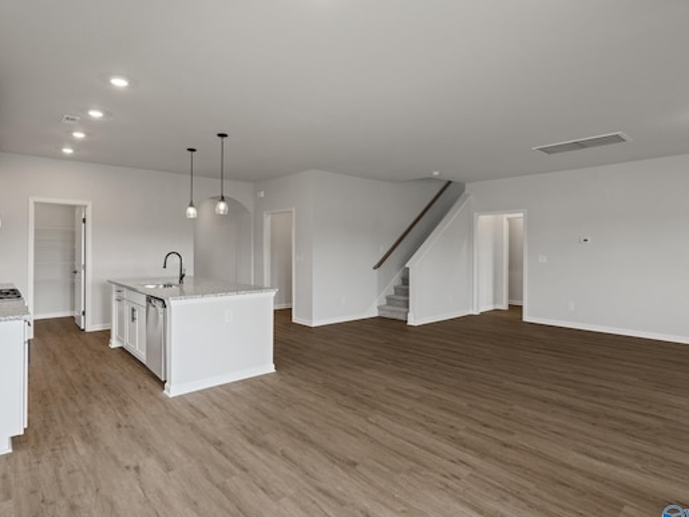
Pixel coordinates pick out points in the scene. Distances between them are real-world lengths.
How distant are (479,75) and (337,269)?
4341 millimetres

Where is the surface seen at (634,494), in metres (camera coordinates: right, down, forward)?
(1.53, 1.25, 2.37)

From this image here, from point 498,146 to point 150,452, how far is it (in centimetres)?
480

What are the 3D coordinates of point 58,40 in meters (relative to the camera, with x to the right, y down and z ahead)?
(-1.73, -1.31, 2.38)

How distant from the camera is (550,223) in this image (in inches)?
279

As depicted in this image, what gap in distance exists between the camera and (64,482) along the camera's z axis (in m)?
2.26

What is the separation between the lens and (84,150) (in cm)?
519

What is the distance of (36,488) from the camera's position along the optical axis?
2.21 m

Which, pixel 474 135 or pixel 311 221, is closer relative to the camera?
pixel 474 135

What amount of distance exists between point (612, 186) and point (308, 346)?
504 centimetres

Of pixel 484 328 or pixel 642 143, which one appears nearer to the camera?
pixel 642 143

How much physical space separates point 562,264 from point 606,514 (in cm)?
544

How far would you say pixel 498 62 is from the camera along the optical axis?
9.29 ft

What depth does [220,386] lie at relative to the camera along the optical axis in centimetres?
388

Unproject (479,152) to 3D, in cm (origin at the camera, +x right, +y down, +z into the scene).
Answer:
(173, -137, 549)

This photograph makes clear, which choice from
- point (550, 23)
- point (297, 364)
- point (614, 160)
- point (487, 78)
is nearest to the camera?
point (550, 23)

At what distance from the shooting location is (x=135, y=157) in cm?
556

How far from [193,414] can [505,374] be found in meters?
3.09

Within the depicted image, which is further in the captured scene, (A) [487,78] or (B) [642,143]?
(B) [642,143]

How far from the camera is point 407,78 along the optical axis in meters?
3.07

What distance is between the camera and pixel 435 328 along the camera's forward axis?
269 inches

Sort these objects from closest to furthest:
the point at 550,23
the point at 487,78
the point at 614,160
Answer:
1. the point at 550,23
2. the point at 487,78
3. the point at 614,160

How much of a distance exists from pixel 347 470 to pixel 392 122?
10.2 feet
